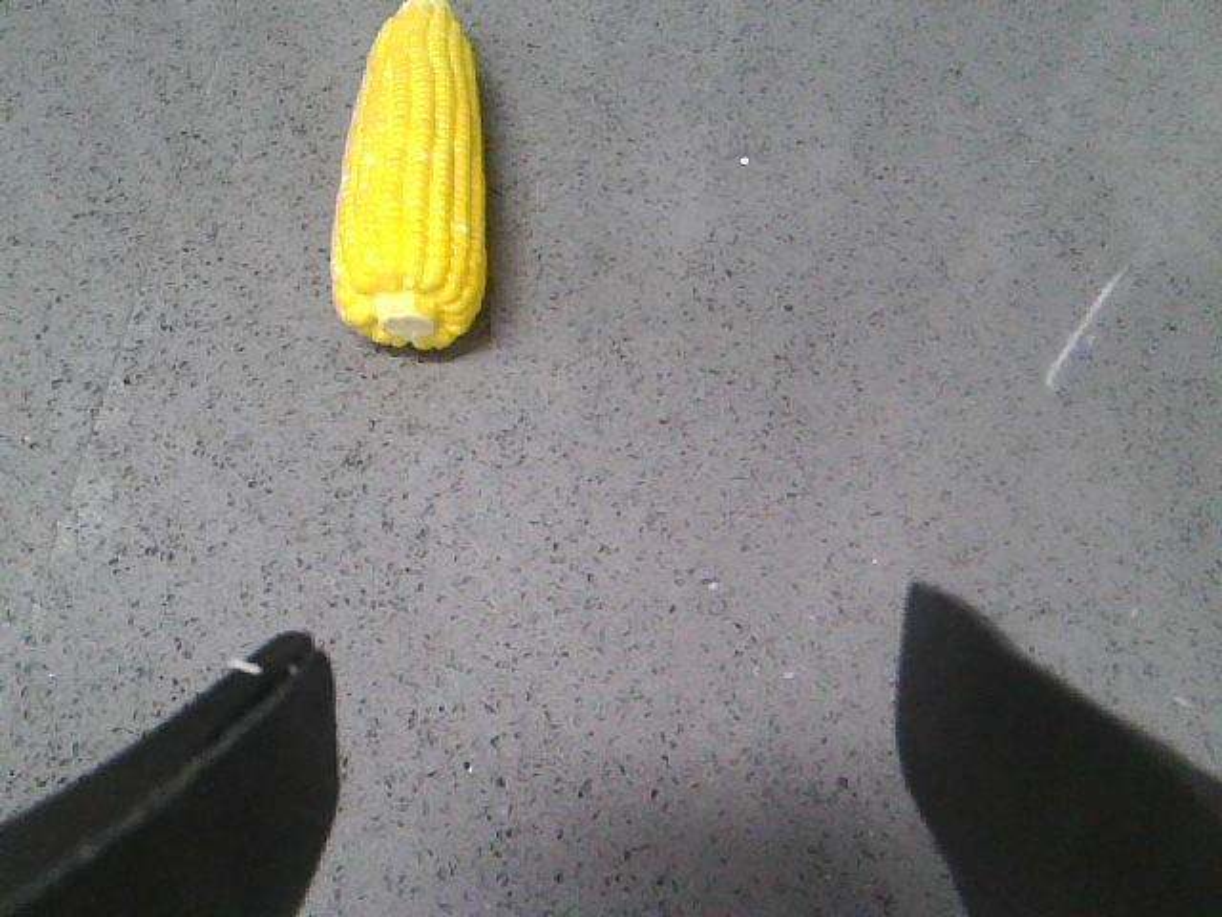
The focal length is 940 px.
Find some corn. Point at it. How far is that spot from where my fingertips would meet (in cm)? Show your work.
Where the fingertips would meet: at (629, 694), depth ≈ 11.7 cm
Corn: at (409, 258), depth ≈ 30.0 cm
Forward = object depth − fingertip depth = 30.0 − 11.7 = 18.3 cm
Right of the fingertips ≈ -6.5 cm
Down from the fingertips ≈ -8.8 cm
Distance = √(forward² + right² + down²) = √(18.3² + (-6.5)² + (-8.8)²) = 21.3 cm
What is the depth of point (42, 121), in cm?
38.4
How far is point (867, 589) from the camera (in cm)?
29.5
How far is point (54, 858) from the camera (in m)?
0.07
